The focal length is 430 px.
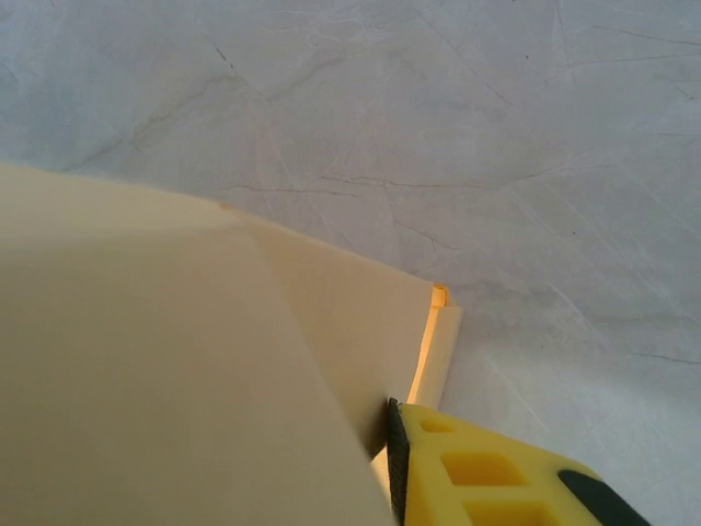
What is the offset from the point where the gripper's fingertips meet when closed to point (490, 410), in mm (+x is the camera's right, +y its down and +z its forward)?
(51, 17, 62)

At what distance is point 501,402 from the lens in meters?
0.153

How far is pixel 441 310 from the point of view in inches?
6.45

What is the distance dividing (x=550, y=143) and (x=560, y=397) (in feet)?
0.301

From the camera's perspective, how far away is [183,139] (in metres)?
0.223

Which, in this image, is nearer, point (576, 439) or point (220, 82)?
point (576, 439)

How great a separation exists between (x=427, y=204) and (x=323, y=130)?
0.060 metres

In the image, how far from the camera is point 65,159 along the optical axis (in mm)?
253

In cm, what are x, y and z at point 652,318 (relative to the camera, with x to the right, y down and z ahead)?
(10.2, 1.8, 14.1)

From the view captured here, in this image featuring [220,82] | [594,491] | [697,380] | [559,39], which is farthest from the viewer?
[220,82]

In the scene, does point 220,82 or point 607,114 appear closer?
point 607,114

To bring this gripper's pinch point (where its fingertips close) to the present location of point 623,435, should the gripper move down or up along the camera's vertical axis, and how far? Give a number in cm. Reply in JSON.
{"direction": "down", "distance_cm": 2.1}

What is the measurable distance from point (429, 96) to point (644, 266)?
0.102 meters

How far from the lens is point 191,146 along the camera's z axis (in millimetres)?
220

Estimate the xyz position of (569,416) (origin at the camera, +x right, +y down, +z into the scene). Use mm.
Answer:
(76, 52, 145)

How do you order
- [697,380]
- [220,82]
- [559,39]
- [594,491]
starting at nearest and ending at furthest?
[594,491] < [697,380] < [559,39] < [220,82]

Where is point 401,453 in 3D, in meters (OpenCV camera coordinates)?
(0.010, 0.033, 0.074)

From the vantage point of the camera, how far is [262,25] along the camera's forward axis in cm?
21.5

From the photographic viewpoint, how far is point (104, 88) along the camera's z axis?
9.83 inches

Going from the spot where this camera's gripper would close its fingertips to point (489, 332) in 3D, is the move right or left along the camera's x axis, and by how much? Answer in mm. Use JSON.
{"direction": "right", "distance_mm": 51}

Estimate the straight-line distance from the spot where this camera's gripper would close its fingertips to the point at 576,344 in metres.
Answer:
0.096

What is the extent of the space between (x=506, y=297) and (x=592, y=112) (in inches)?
2.93

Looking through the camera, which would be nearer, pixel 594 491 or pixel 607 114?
pixel 594 491

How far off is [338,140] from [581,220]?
10.3 cm

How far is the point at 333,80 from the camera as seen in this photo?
19.6cm

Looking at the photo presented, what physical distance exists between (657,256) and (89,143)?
28.3cm

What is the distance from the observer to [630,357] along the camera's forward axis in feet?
0.465
